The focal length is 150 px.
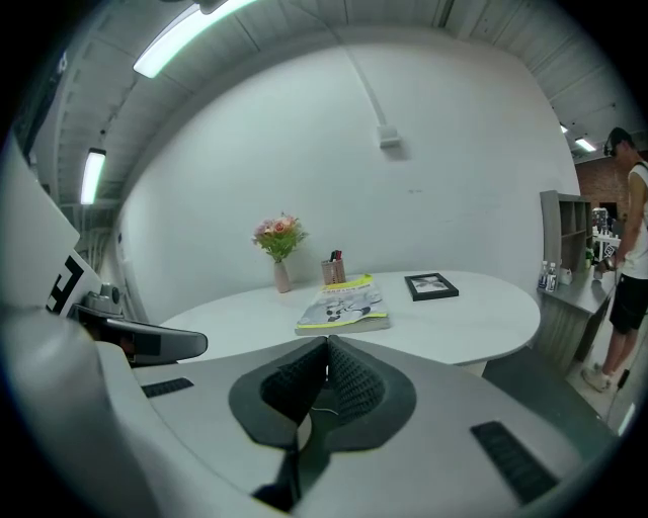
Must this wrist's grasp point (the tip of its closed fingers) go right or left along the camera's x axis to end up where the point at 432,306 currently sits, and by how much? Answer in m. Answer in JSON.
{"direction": "right", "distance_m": 0.246}

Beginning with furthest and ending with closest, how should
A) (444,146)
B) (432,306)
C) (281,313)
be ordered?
(444,146)
(281,313)
(432,306)

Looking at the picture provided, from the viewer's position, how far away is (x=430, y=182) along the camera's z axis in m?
0.577

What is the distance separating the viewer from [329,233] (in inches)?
27.39

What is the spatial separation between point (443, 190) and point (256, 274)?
1.035 metres

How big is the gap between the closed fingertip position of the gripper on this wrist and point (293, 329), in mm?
256

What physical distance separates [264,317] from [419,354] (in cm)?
39.7

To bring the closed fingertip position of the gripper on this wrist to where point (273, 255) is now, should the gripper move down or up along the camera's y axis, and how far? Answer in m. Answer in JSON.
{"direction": "up", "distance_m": 0.076}

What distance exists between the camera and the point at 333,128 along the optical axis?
61.2 cm

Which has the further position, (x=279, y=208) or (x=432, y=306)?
(x=279, y=208)

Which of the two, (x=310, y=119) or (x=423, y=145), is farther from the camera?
(x=310, y=119)

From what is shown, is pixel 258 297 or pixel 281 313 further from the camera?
pixel 258 297

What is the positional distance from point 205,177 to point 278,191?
0.600 meters

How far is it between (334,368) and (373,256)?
2.049ft

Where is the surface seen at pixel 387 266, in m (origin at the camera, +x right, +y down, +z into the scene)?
(0.275, 0.024, 0.668)

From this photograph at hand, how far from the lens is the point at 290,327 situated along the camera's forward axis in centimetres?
34.3

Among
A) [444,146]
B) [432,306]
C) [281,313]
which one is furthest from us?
[444,146]

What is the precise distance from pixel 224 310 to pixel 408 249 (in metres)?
0.823

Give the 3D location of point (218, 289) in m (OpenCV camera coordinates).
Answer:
(-0.708, 0.187, 0.870)

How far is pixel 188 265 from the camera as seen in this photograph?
0.897m

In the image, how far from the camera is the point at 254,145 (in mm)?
689

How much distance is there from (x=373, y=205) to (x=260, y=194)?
22.24 inches

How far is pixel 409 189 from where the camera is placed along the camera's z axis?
1.975 ft

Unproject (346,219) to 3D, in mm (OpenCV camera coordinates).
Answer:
(90, -191, 672)

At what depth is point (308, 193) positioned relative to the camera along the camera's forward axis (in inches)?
26.94

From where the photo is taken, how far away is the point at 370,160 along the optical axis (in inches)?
24.09

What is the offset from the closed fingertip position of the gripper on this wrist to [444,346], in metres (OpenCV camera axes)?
(0.186, 0.077, 0.074)
